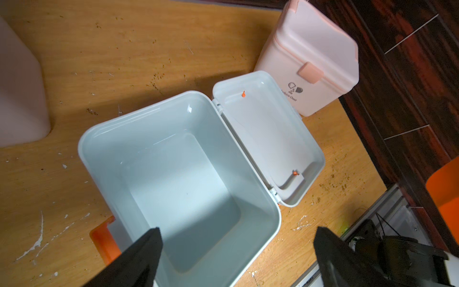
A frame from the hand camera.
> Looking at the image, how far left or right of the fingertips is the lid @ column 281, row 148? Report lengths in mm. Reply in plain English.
Best guess: 86 mm to the right.
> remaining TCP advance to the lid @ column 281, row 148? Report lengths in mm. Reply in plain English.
Estimated 201 mm.
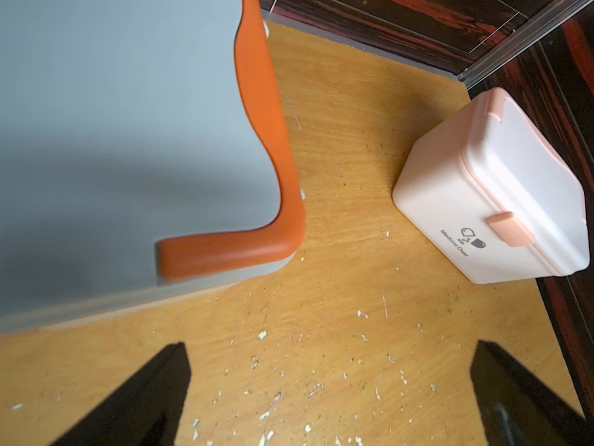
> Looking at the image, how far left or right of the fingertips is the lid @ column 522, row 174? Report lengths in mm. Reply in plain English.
Best guess: 227 mm to the right.
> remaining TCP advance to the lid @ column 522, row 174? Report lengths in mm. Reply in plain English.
Estimated 251 mm.
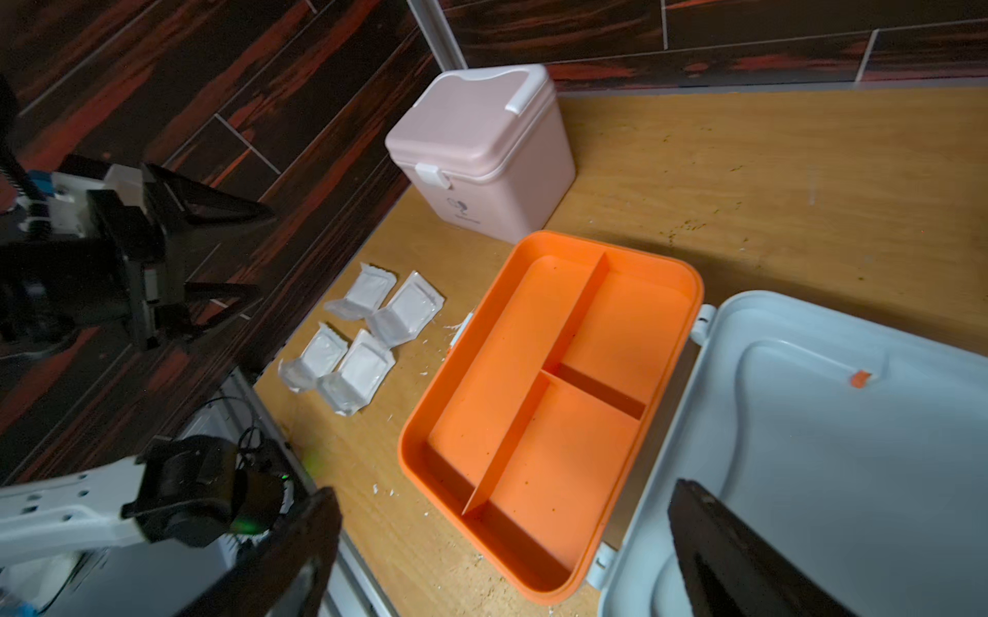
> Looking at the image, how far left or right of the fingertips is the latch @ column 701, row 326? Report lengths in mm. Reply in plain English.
Best guess: 124 mm to the right.
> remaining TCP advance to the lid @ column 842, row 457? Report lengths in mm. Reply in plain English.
Estimated 74 mm.
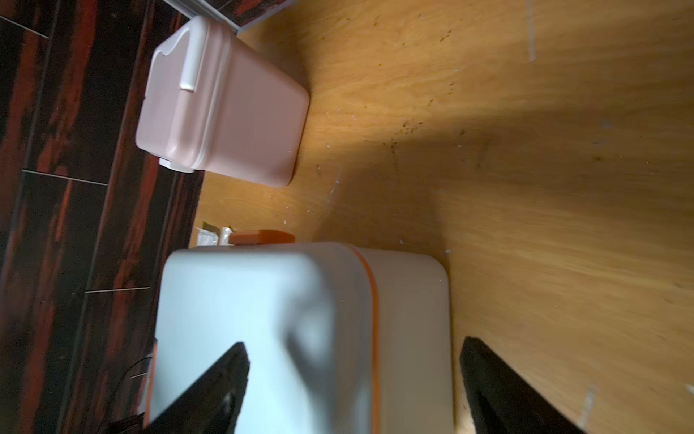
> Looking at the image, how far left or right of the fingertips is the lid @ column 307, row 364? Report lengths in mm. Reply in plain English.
Best guess: 21 mm to the left.
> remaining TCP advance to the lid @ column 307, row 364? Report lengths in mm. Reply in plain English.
Estimated 9 mm.
